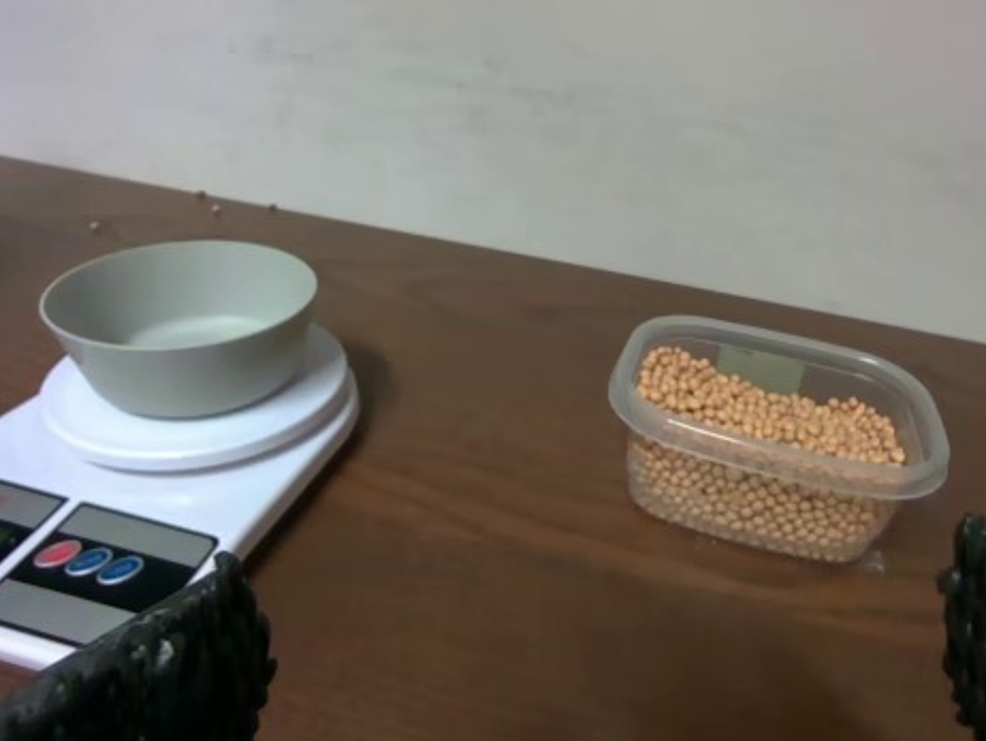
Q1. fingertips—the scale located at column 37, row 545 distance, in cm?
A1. About 28.8 cm straight-line.

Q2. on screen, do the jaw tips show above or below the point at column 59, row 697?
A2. The jaw tips appear above the point at column 59, row 697 in the image.

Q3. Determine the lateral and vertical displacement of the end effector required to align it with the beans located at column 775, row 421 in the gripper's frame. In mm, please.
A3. The alignment correction needed for the beans located at column 775, row 421 in the gripper's frame is 99 mm to the right and 108 mm down.

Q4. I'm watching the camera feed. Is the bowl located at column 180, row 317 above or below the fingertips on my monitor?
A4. The bowl located at column 180, row 317 appears above the fingertips in the image.

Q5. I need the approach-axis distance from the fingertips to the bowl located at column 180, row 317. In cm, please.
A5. Roughly 28.7 cm.

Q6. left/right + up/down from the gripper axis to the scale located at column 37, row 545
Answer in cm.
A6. Move 22.2 cm to the left and 11.0 cm down.

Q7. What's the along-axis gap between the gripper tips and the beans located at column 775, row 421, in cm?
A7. About 25.0 cm, forward only.

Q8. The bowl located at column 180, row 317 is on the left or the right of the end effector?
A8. Left, I think.

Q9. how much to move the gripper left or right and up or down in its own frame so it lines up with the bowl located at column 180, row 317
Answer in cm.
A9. The in-plane displacement from the gripper axis to the bowl located at column 180, row 317 amounts to 22.7 cm to the left and 6.3 cm down.

